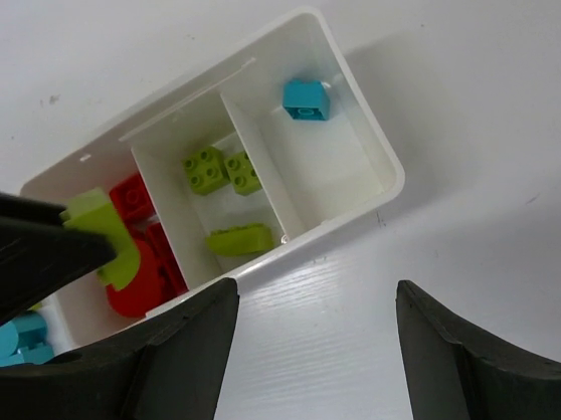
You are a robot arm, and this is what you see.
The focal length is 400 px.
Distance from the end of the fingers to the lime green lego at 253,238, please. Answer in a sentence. Distance from the claw tips to the lime green lego at 253,238 is estimated at 179 mm.
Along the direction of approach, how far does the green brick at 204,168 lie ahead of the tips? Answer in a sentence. Along the gripper's pointing direction, the green brick at 204,168 lies ahead of the fingertips by 185 mm.
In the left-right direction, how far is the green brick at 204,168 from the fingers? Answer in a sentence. Seen from the wrist camera, the green brick at 204,168 is offset from the fingertips by 105 mm to the left.
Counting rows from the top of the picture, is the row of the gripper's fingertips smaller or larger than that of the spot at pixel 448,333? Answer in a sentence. The row number is smaller for the gripper's fingertips.
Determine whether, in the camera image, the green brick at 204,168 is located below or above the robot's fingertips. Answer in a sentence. The green brick at 204,168 appears above the robot's fingertips in the camera image.
